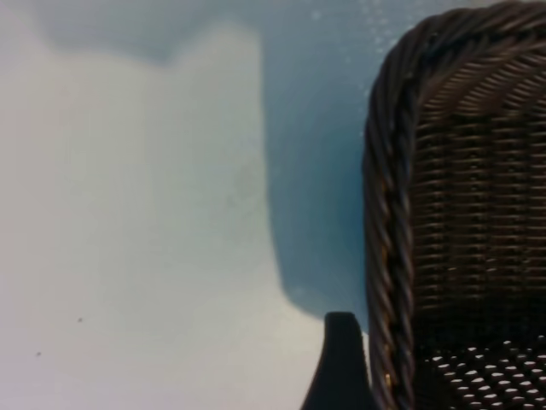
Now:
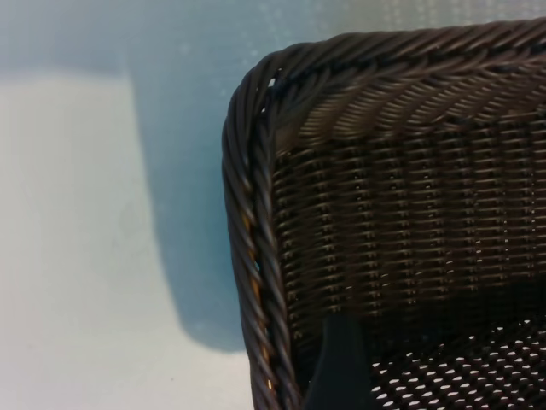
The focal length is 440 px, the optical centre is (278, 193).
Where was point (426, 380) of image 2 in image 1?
[525, 372]
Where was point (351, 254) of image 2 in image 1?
[458, 236]
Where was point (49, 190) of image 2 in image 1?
[177, 146]
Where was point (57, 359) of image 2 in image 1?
[171, 303]
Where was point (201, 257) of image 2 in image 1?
[308, 223]
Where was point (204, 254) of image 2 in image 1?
[310, 221]
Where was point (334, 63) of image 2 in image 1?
[492, 31]
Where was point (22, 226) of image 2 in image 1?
[151, 178]
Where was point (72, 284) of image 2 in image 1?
[190, 236]
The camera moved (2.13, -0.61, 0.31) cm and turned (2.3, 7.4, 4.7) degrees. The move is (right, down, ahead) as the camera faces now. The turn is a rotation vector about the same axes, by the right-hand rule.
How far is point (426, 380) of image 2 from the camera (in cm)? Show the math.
In image 1: (525, 372)
Lens distortion: small
Without the rotation = (525, 372) rotated by (-2.3, -7.4, -4.7) degrees = (472, 363)
Disparity in x = 472 - 426 = 46 px
Pixels from centre = 472 - 278 = 194 px
Depth = (focal length · move right - pixels from centre · move ahead) / disparity = (440 · 2.13 - 194 · 0.31) / 46 = (937.2 - 60.14) / 46 = 877.06 / 46 = 19.1 cm
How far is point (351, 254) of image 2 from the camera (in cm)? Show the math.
In image 1: (458, 236)
Lens distortion: small
Without the rotation = (458, 236) rotated by (-2.3, -7.4, -4.7) degrees = (399, 240)
Disparity in x = 399 - 351 = 48 px
Pixels from centre = 399 - 278 = 121 px
Depth = (focal length · move right - pixels from centre · move ahead) / disparity = (440 · 2.13 - 121 · 0.31) / 48 = (937.2 - 37.51) / 48 = 899.69 / 48 = 18.7 cm
